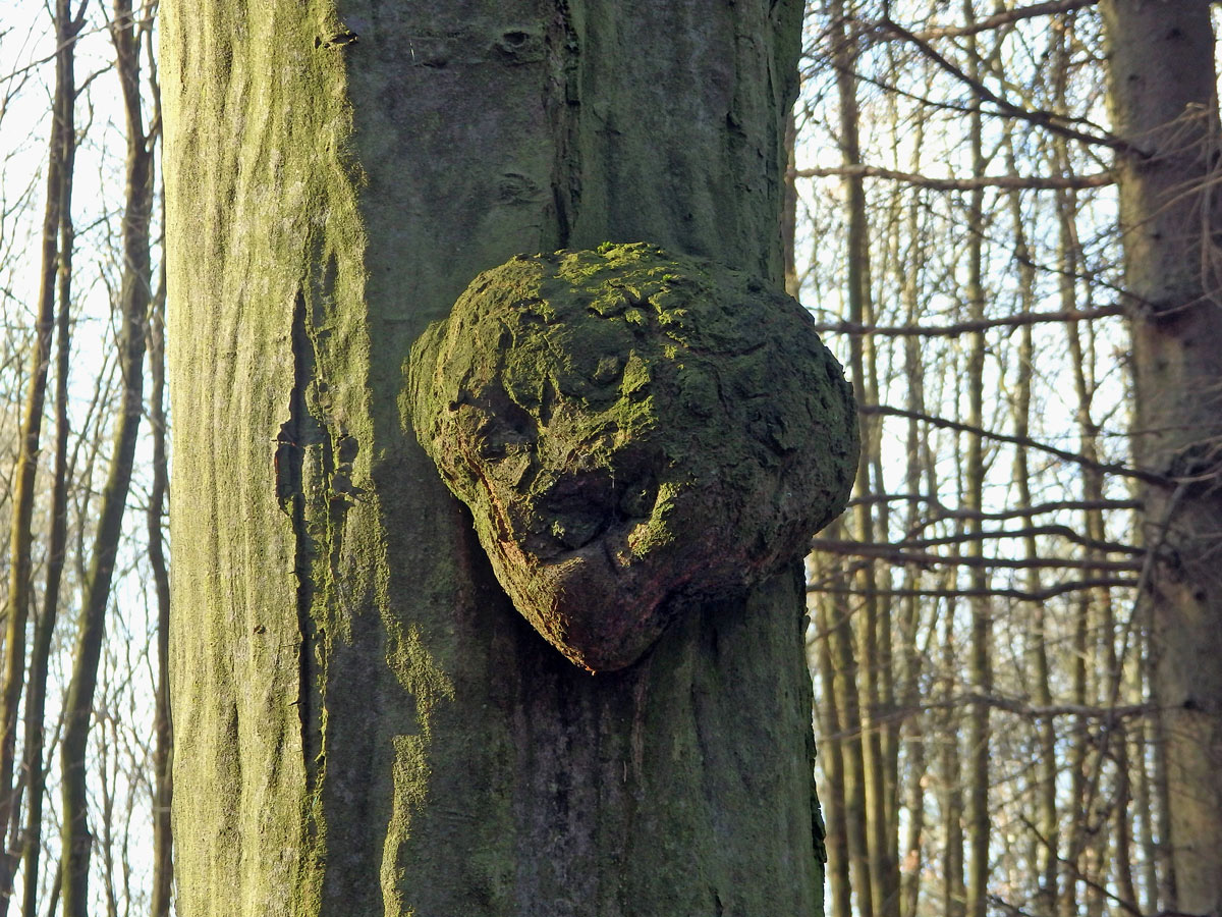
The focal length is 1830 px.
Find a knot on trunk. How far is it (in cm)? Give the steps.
Location: (631, 438)
Opposite edges: (408, 390), (851, 478)
Size in pixels = √((851 - 408)² + (478 - 390)²) = 452 px
True size ≈ 29.0 cm
Distance = focal length × true size / size in pixels = 1830 × 29.0 / 452 = 117.4 cm
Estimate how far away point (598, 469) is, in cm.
116.0
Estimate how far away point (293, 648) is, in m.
1.191
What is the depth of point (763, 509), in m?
1.177
